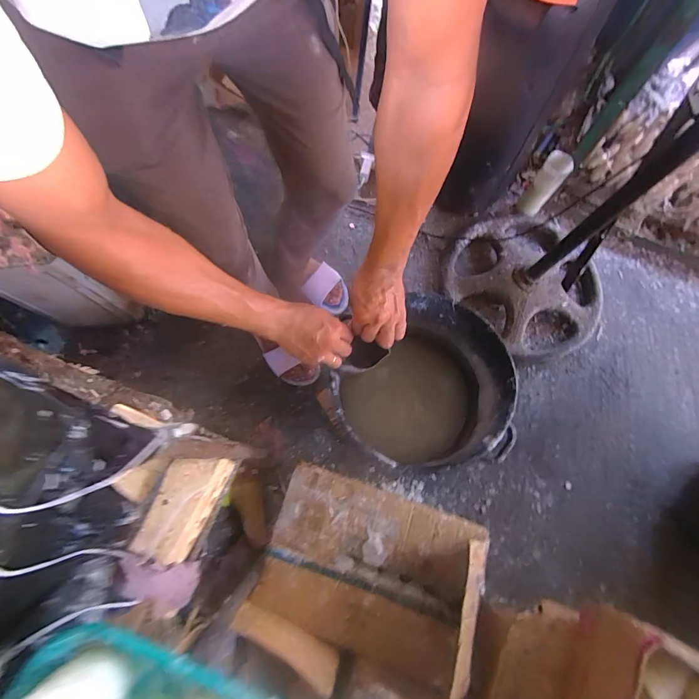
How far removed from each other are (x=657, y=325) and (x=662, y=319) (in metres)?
0.031

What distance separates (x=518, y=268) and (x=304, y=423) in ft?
2.489

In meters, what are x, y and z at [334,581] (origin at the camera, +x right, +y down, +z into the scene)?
(-0.030, 0.480, 0.759)

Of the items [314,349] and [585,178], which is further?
[585,178]

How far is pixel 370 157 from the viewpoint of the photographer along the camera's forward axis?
1.185 metres

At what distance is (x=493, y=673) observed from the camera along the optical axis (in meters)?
0.749

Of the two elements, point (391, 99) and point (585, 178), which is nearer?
point (391, 99)

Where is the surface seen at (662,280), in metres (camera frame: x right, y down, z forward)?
(0.994, -0.217, 1.162)

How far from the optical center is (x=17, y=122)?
248 millimetres

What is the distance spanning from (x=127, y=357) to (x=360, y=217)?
830 millimetres

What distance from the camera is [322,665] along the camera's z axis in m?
0.700

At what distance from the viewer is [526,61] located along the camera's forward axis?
0.759m

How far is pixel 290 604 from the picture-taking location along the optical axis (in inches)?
31.22

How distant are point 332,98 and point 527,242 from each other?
34.24 inches

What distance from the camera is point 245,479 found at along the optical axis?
0.955 meters

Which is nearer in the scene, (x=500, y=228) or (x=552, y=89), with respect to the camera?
(x=552, y=89)

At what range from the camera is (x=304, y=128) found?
0.579 meters

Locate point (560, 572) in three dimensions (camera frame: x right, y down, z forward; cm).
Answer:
(51.4, 54.5, 89.4)

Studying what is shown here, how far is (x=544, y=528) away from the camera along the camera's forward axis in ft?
3.039

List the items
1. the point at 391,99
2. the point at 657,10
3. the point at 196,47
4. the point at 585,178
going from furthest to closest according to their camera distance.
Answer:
the point at 585,178 → the point at 657,10 → the point at 196,47 → the point at 391,99

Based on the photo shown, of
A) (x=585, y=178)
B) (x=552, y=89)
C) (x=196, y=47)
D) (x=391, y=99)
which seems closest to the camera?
(x=391, y=99)

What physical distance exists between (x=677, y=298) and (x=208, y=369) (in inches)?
57.32

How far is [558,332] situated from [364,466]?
70.1cm
